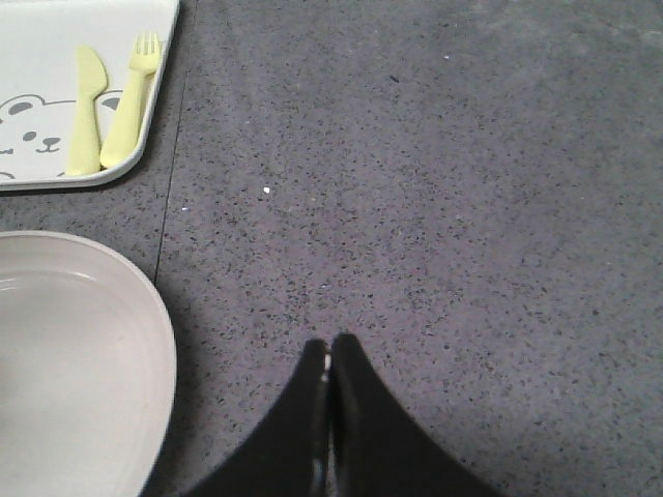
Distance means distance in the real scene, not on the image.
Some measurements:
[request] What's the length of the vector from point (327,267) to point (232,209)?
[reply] 78 mm
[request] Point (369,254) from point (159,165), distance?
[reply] 164 mm
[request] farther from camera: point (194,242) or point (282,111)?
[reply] Point (282,111)
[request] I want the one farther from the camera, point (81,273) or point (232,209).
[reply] Point (232,209)
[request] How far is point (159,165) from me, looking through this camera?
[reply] 358 mm
